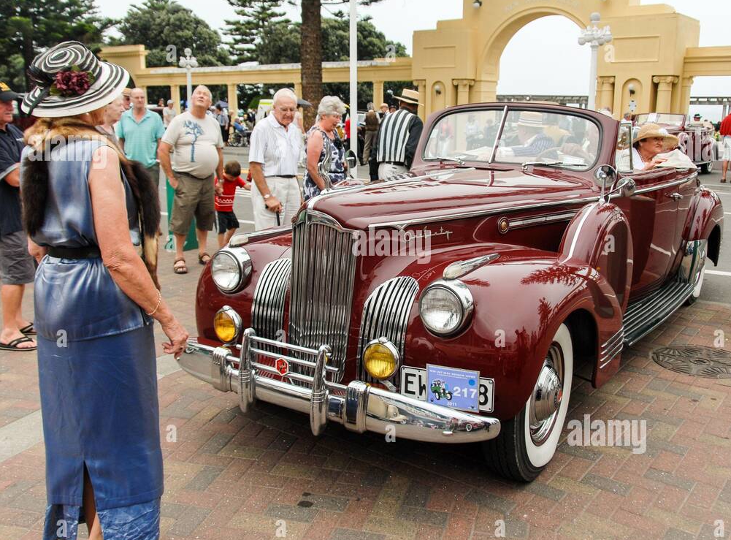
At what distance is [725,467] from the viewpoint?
11.0ft

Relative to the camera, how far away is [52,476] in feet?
8.31

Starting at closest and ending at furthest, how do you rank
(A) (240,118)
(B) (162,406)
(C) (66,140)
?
(C) (66,140) → (B) (162,406) → (A) (240,118)

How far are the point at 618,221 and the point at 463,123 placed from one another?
1.48 metres

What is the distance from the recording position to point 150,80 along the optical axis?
3735cm

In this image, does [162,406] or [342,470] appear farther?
[162,406]

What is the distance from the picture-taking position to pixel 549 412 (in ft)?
10.8

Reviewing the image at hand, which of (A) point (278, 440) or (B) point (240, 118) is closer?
(A) point (278, 440)

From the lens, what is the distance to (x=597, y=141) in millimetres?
4559

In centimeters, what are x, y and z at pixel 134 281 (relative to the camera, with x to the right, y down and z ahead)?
(-78, 4, 233)

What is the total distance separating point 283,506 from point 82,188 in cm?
165

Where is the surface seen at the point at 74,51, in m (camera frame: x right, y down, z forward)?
(-1.05, -0.79, 2.51)

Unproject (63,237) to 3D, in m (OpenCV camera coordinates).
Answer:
(-1.03, -0.11, 2.36)

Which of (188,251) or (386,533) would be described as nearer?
(386,533)

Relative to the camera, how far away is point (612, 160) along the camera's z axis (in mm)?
4550

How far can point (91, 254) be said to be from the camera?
239 centimetres

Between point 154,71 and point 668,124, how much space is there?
28162mm

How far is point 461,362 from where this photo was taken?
2.89 meters

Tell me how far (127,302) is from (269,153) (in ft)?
13.2

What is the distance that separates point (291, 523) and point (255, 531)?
16cm

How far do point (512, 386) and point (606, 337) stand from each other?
1.04 meters

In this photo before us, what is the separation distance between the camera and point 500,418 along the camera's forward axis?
2.89 meters

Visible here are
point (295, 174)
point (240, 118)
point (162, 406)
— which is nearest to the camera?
point (162, 406)
